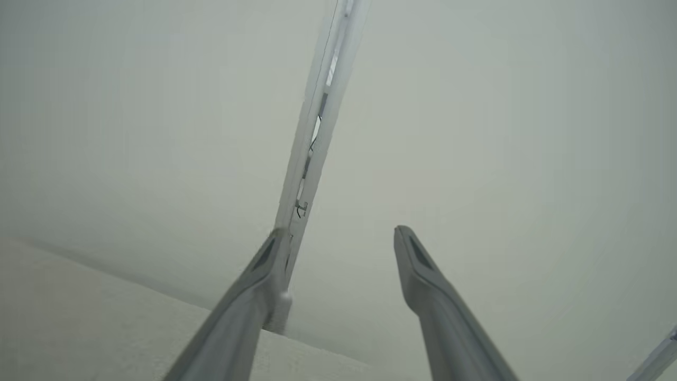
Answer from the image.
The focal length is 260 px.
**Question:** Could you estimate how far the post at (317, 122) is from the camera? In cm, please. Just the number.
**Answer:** 56.9

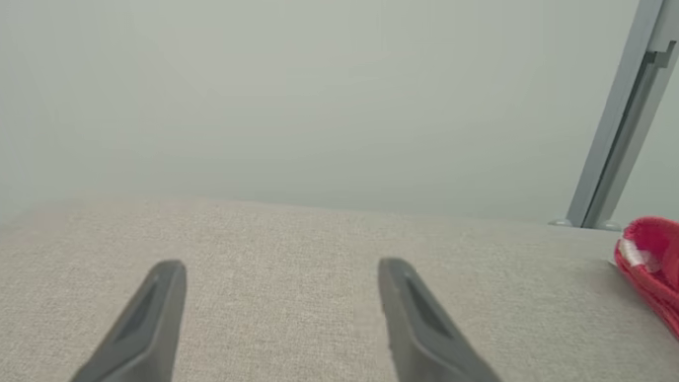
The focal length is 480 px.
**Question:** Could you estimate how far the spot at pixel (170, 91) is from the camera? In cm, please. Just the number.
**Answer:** 68.0

